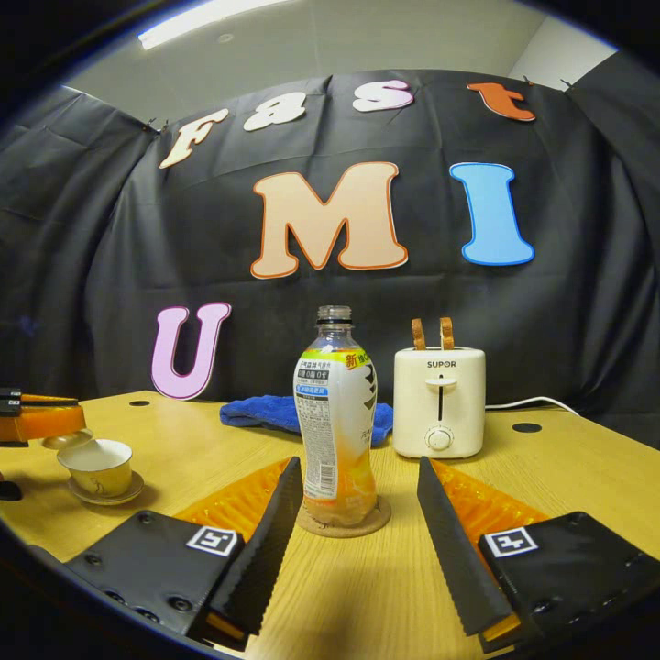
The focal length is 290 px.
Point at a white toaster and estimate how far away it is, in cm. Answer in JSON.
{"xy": [437, 432], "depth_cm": 34.3}
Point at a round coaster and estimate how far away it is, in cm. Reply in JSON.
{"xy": [377, 519], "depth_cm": 22.4}
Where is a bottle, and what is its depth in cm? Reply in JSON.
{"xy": [335, 388], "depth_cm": 19.2}
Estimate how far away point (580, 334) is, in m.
0.51
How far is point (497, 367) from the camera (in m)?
0.57
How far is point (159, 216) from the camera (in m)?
0.77
